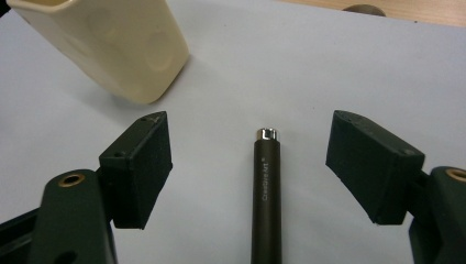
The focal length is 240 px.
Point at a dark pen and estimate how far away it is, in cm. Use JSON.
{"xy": [266, 252], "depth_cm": 14.5}
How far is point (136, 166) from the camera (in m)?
0.072
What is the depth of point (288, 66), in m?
0.223
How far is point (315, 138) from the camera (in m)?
0.184
